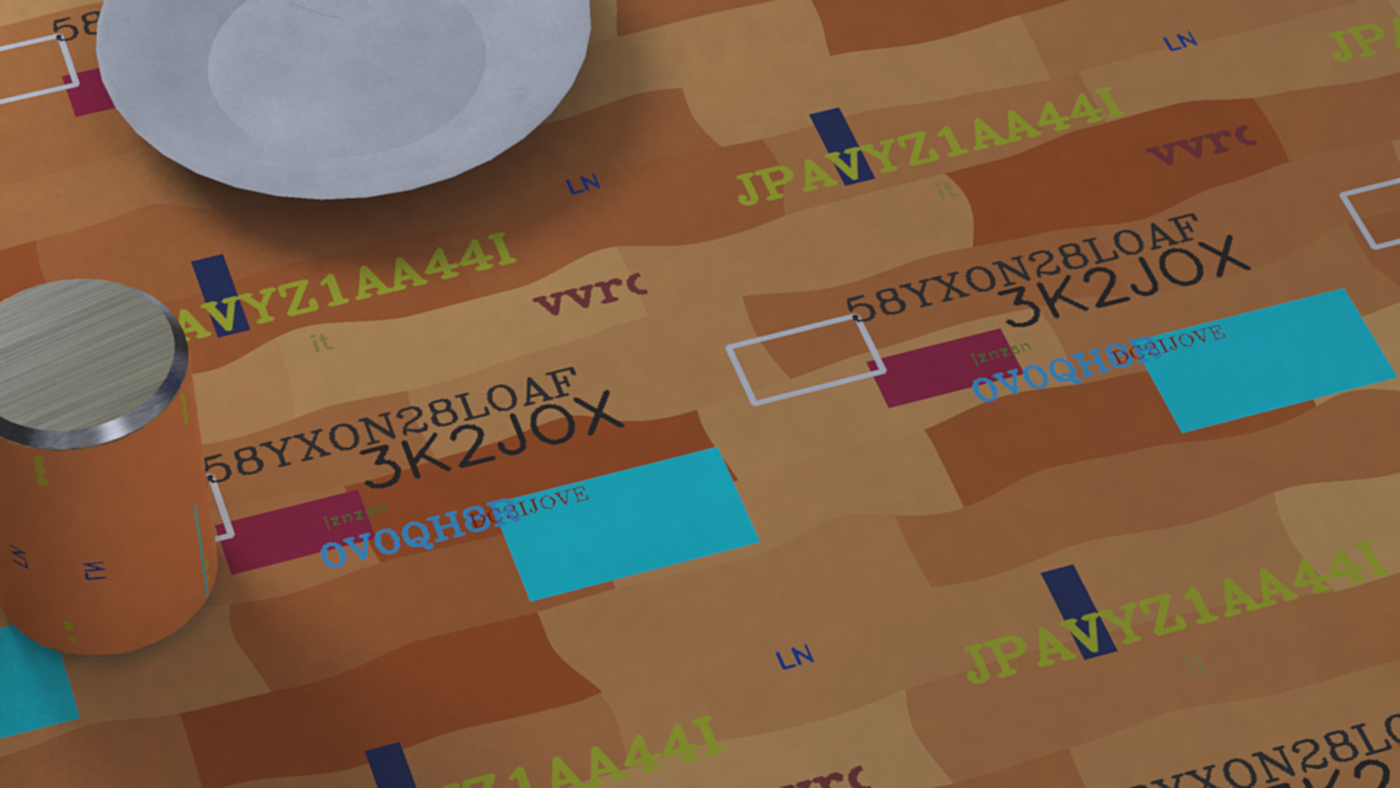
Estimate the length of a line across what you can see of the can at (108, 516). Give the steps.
Actual size ≈ 12.6 cm
Edges: (108, 655), (109, 281)
Size in pixels = √((109 - 108)² + (655 - 281)²) = 374 px
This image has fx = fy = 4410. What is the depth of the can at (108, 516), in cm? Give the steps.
Distance = focal length × actual size / size in pixels = 4410 × 12.6 / 374 = 148.6 cm
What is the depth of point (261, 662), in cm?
145.0
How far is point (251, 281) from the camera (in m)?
1.57
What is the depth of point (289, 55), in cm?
164.3
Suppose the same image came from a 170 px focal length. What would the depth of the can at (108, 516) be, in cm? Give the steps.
Distance = focal length × actual size / size in pixels = 170 × 12.6 / 374 = 5.7 cm
